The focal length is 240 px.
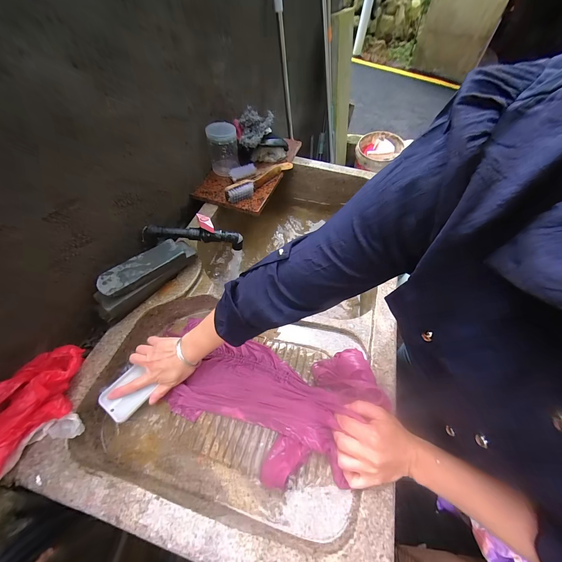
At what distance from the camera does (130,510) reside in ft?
1.04

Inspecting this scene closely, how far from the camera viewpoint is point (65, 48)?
322mm

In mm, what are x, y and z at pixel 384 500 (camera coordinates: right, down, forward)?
(145, 307, 339)

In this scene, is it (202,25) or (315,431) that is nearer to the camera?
(315,431)

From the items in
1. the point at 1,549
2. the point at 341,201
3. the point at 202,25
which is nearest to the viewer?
the point at 1,549

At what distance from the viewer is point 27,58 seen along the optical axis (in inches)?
11.36

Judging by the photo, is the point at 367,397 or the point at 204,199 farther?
the point at 204,199

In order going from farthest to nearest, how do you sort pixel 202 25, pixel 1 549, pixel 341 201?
pixel 341 201 → pixel 202 25 → pixel 1 549

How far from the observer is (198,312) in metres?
0.56

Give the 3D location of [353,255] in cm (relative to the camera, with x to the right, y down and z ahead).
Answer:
(7.0, -2.5, 23.4)

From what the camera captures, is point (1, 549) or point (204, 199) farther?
point (204, 199)

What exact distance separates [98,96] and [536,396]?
62.1cm

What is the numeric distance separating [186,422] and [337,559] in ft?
0.95

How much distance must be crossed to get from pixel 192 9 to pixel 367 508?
0.96 m

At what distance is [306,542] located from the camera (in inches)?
12.72

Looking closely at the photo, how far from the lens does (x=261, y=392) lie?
1.454 feet

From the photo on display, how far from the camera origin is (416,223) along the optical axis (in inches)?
7.28

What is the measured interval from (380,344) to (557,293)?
0.37 metres

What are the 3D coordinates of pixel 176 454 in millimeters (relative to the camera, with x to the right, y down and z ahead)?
(-175, 291, 406)

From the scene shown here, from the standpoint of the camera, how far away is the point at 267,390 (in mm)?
444

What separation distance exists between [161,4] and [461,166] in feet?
2.24

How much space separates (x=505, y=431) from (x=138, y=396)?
19.78 inches

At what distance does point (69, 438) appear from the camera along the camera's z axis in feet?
1.18
